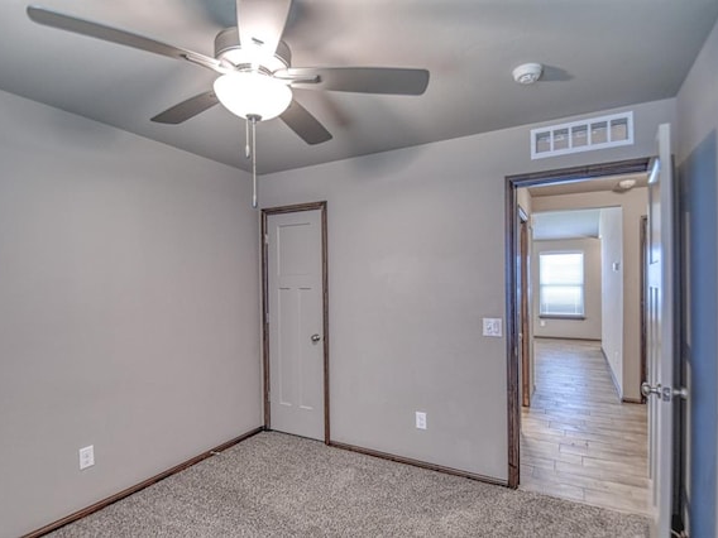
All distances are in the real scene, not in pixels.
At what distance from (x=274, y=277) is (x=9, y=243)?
1.93 metres

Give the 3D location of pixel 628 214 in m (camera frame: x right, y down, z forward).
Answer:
(3.04, -0.62, 4.62)

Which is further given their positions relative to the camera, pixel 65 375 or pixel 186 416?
pixel 186 416

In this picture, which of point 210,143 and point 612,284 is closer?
point 210,143

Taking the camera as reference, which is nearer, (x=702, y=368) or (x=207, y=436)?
(x=702, y=368)

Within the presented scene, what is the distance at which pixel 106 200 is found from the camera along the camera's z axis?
8.56 ft

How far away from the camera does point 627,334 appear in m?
4.58

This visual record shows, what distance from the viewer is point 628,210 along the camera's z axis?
4612 mm

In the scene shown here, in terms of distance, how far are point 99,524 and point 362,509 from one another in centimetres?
151

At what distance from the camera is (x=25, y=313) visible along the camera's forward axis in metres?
2.20

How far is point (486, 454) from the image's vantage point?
2.80 m

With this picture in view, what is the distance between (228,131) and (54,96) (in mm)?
930

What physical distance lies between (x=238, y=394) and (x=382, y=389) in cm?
128

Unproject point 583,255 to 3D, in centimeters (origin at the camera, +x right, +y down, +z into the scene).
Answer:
(505, -30, 922)

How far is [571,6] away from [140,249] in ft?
9.03

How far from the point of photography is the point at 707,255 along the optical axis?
169cm

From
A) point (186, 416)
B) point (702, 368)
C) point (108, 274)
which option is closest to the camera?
point (702, 368)

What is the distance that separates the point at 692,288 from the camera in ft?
6.20

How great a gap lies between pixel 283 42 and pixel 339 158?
182 cm

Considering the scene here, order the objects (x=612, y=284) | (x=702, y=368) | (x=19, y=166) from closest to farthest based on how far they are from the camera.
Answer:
(x=702, y=368), (x=19, y=166), (x=612, y=284)

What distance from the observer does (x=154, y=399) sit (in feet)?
9.38

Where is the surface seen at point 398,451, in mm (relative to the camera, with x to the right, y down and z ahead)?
(303, 1396, 3126)

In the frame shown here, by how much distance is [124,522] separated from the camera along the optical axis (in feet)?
7.73
